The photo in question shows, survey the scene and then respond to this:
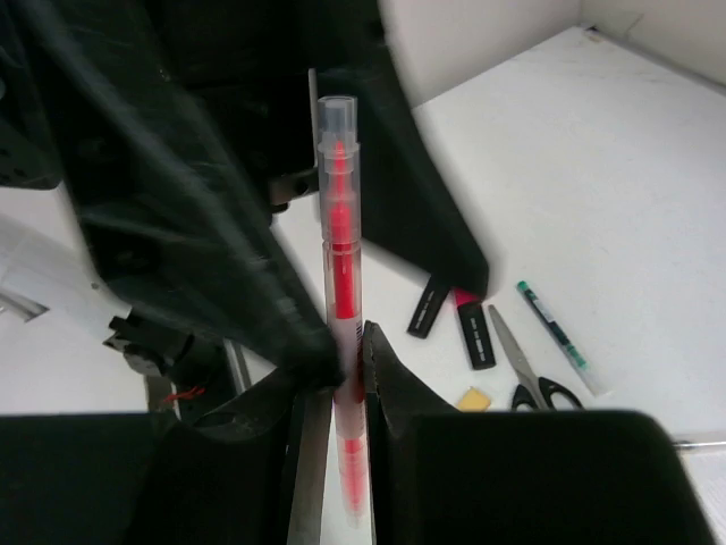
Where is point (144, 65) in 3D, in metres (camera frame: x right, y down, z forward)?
(-0.045, -0.043, 0.090)

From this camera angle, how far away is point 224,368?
1.768 ft

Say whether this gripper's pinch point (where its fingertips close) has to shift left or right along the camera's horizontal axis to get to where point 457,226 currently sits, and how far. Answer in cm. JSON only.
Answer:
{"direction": "right", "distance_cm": 3.0}

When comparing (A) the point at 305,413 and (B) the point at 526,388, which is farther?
(B) the point at 526,388

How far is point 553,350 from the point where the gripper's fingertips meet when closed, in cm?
35.5

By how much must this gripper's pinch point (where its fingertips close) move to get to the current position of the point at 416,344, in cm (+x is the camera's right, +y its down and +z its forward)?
(6.1, 5.6, 33.9)

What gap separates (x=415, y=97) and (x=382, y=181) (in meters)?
0.69

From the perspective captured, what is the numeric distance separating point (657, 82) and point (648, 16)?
0.12 metres

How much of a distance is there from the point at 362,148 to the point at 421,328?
367mm

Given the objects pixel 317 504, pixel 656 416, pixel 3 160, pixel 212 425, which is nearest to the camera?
pixel 212 425

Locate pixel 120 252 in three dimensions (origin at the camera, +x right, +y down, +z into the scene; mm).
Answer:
(-64, -6, 116)

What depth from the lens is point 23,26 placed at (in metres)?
0.09

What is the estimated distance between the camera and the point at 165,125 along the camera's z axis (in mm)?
88

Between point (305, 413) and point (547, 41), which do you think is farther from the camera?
point (547, 41)

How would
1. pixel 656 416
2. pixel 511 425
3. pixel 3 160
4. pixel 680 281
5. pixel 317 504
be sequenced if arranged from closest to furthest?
pixel 511 425, pixel 317 504, pixel 3 160, pixel 656 416, pixel 680 281

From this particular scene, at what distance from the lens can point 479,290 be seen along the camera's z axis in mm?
123

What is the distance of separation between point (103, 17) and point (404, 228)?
0.09 meters

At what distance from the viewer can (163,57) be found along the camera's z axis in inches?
3.69

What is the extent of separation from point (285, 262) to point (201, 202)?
20 mm

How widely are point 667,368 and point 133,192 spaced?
17.89 inches

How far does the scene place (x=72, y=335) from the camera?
2.136 feet

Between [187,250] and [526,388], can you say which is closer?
[187,250]

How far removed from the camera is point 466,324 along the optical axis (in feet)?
1.54

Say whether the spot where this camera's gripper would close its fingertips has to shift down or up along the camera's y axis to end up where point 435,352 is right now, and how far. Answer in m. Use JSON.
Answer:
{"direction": "down", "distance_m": 0.062}

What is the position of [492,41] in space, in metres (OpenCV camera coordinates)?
(0.215, -0.394, 0.749)

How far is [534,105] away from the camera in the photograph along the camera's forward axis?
656 millimetres

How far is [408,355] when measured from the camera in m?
0.48
